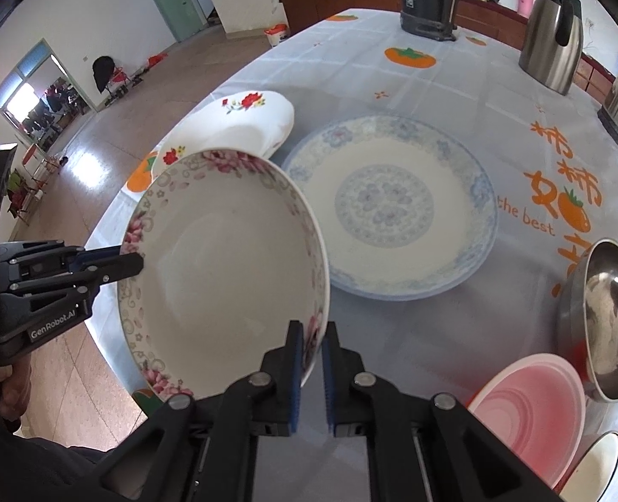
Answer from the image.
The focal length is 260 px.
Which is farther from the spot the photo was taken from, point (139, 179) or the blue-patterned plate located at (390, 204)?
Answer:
Point (139, 179)
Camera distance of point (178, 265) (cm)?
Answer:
17.4 centimetres
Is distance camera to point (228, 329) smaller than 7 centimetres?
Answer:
No
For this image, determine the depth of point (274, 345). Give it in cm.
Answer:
14.0 centimetres
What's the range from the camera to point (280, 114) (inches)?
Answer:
10.3 inches
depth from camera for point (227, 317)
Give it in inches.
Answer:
6.1 inches
